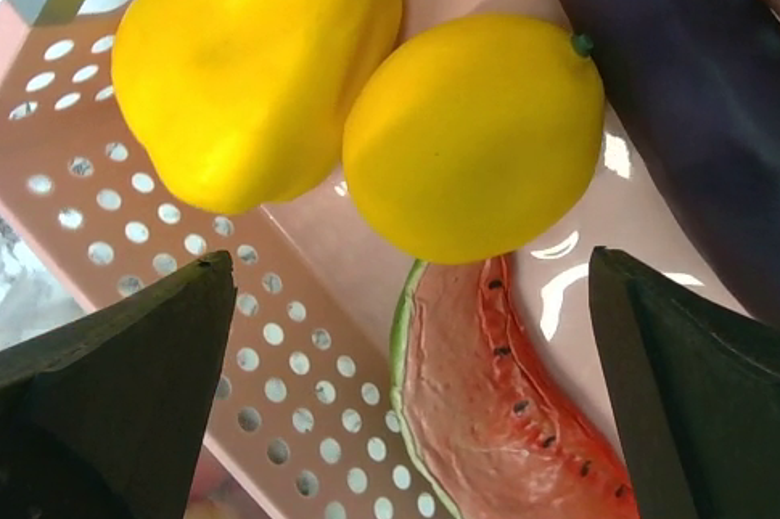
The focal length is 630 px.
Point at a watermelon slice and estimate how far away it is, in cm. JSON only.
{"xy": [518, 463], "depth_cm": 23.5}
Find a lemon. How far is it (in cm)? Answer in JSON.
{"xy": [472, 145], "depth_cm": 15.7}
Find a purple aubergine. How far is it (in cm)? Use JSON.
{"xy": [772, 182], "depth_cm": 15.1}
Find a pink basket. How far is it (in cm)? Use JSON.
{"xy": [303, 429], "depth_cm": 22.5}
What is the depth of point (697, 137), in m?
0.155
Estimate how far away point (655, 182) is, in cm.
17.6
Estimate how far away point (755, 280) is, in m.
0.167
